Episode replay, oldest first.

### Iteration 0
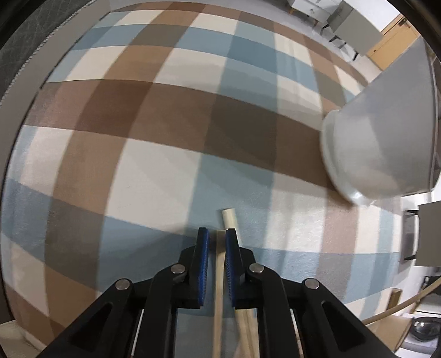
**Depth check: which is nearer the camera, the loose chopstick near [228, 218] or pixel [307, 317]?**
Pixel [307, 317] sits closer.

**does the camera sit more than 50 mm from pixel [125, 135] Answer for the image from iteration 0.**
yes

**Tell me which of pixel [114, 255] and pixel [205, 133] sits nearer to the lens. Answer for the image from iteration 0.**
It's pixel [114, 255].


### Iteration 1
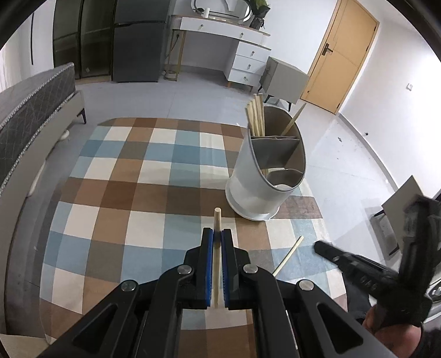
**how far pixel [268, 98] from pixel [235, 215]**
About 1863 mm apart.

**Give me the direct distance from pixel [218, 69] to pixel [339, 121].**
They're about 2056 mm apart.

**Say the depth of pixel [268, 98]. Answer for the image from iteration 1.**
Roughly 1822 mm from the viewpoint.

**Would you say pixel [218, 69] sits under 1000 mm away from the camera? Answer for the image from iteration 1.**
no


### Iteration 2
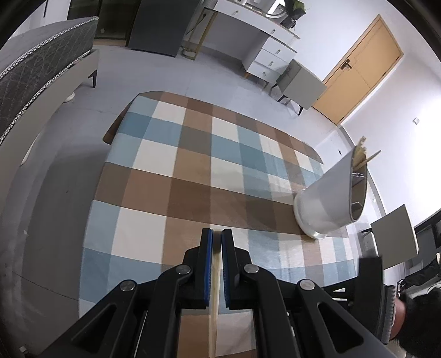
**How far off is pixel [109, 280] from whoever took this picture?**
Looks like 150 mm.

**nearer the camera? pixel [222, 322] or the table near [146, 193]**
That's pixel [222, 322].

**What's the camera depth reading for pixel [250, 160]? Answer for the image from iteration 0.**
Maybe 146 mm.

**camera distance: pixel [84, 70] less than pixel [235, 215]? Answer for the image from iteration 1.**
no


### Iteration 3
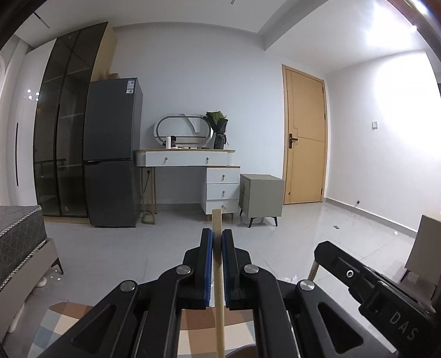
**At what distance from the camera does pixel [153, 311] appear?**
I'd estimate 41 mm.

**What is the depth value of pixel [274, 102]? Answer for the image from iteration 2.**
The camera is 1632 mm from pixel [274, 102].

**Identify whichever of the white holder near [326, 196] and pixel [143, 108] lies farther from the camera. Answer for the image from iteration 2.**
That would be pixel [143, 108].

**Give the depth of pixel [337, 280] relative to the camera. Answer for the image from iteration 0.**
It's 139 mm away.

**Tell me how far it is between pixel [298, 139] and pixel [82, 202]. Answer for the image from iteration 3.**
About 2824 mm apart.

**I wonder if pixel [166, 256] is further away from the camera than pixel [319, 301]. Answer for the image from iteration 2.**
yes

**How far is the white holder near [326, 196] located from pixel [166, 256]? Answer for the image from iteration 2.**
Roughly 263 mm in a straight line.

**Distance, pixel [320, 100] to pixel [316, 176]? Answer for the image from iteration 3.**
Roughly 1291 mm.

